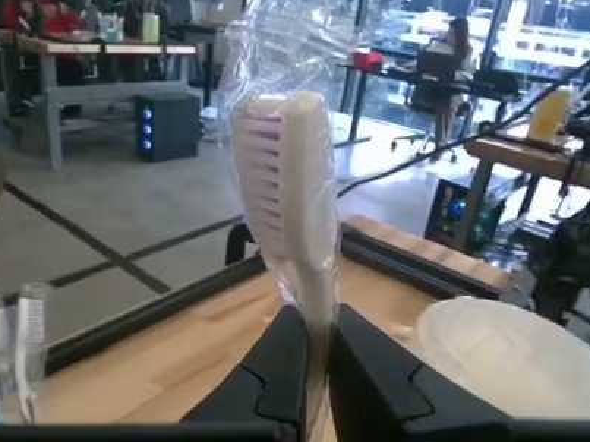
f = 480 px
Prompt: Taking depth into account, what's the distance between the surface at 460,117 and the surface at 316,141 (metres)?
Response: 4.19 m.

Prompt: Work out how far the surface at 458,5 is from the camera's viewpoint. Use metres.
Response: 4.21 m.

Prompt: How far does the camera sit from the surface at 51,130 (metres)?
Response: 3.26 m.

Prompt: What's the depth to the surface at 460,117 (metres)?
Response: 3.97 m.

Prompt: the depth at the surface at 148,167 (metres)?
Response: 3.63 m.

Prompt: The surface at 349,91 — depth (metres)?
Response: 4.86 m.

